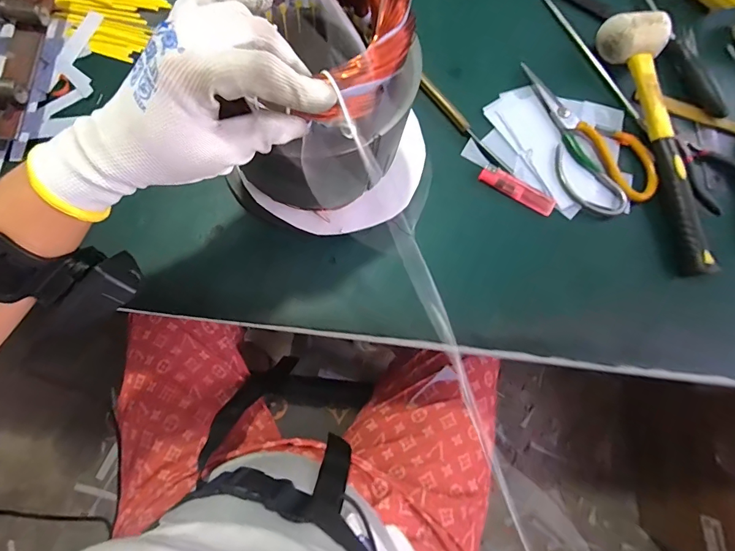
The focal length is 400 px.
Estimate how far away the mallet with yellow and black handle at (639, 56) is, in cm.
40.4
